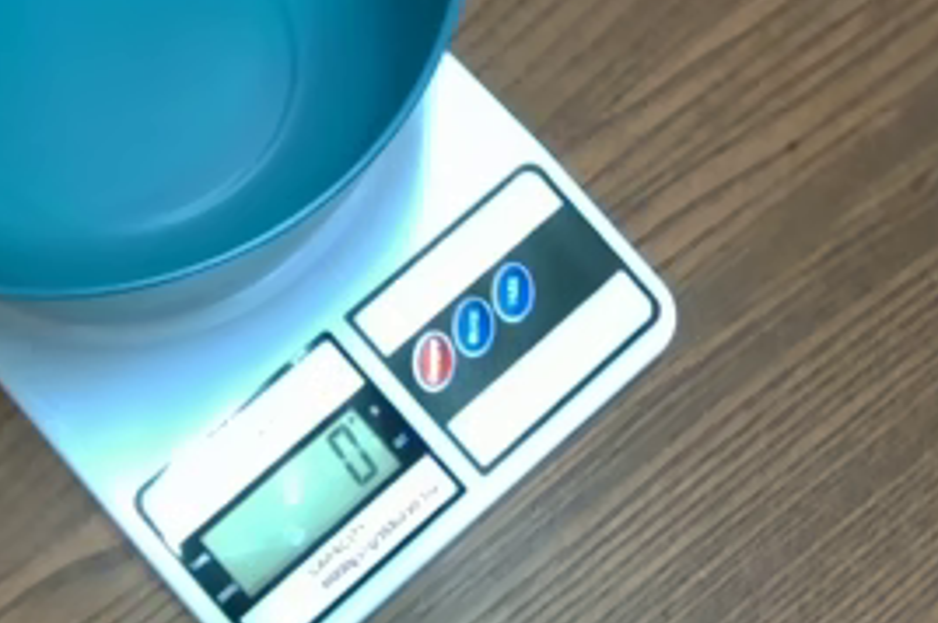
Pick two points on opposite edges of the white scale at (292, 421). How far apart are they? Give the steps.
Real span ≈ 15.1 cm
Opposite edges: (99, 498), (528, 133)
Span in pixels = √((528 − 99)² + (498 − 133)²) = 563 px
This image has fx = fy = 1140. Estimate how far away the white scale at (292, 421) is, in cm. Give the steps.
Depth = focal length × real span / span in pixels = 1140 × 15.1 / 563 = 30.6 cm
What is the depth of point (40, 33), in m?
0.298
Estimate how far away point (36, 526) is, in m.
0.312
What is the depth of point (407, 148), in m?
0.310
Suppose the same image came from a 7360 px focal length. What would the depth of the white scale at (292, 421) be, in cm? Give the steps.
Depth = focal length × real span / span in pixels = 7360 × 15.1 / 563 = 197.4 cm
